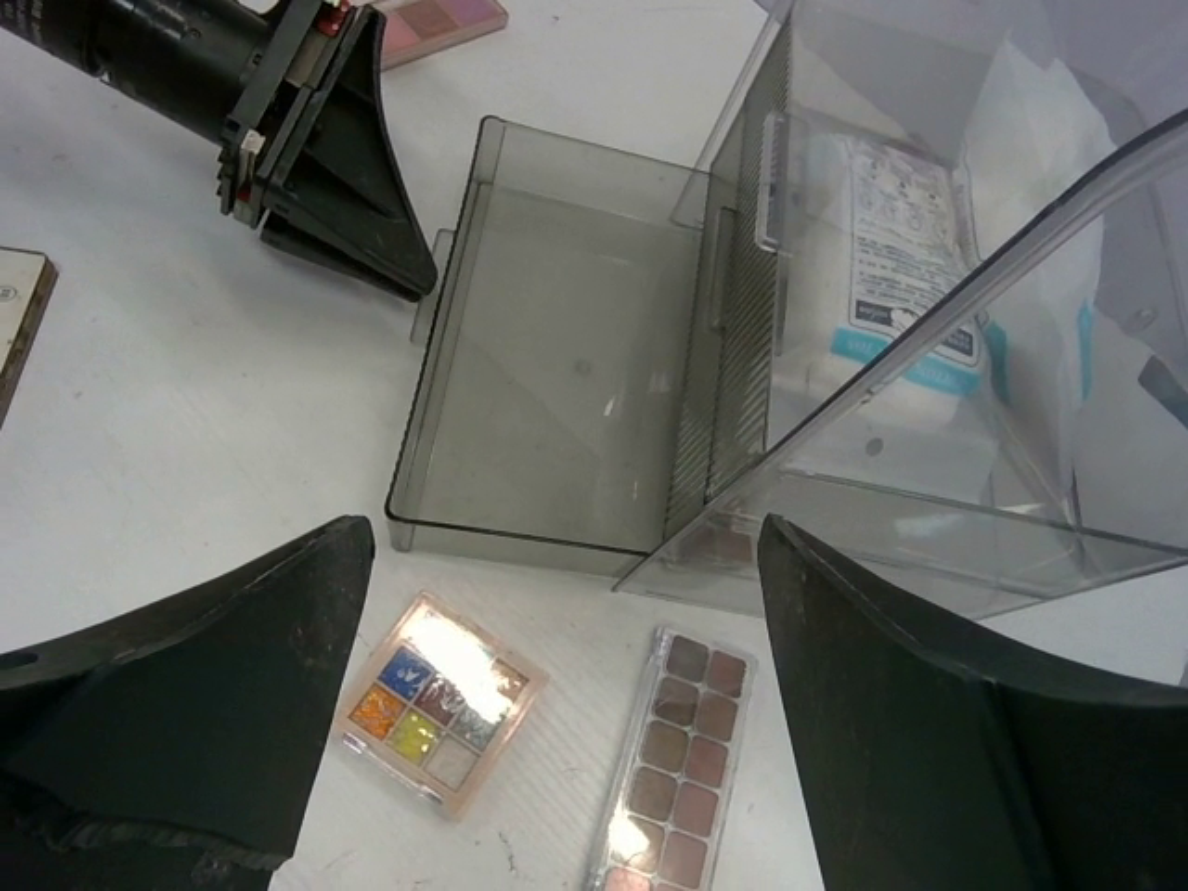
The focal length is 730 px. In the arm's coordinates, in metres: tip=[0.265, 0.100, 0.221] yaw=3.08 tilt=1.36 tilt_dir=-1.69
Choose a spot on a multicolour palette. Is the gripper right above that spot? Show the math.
Multicolour palette: pixel (440, 704)
Spot straight below the gripper: (466, 689)
Gap right in the image ≈ -0.011 m
Gap up in the image ≈ -0.008 m
Image right, in the arm's axes = (cos(yaw), sin(yaw)) = (cos(3.08), sin(3.08)) = (-0.998, 0.062)
Image up, in the arm's axes = (-sin(yaw), cos(yaw)) = (-0.062, -0.998)
Move = gap right × image right + gap up × image up = -0.011 × (-0.998, 0.062) + (-0.008) × (-0.062, -0.998) = (0.011, 0.007) m
Goal = tip + move = (0.265, 0.100) + (0.011, 0.007) = (0.276, 0.107) m
Distance to move = √(0.011² + 0.007²) = 0.013 m
Lined up (within 0.02 m)? 0.013 < 0.02, so yes
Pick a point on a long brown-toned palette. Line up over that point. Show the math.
Long brown-toned palette: pixel (678, 761)
Spot straight below the gripper: (466, 689)
Gap right in the image ≈ 0.099 m
Gap up in the image ≈ -0.028 m
Image right, in the arm's axes = (cos(yaw), sin(yaw)) = (cos(3.08), sin(3.08)) = (-0.998, 0.062)
Image up, in the arm's axes = (-sin(yaw), cos(yaw)) = (-0.062, -0.998)
Move = gap right × image right + gap up × image up = 0.099 × (-0.998, 0.062) + (-0.028) × (-0.062, -0.998) = (-0.097, 0.034) m
Goal = tip + move = (0.265, 0.100) + (-0.097, 0.034) = (0.168, 0.134) m
Distance to move = √((-0.097)² + 0.034²) = 0.103 m
Lined up to begin with (within 0.02 m)? 0.103 ≥ 0.02, so no
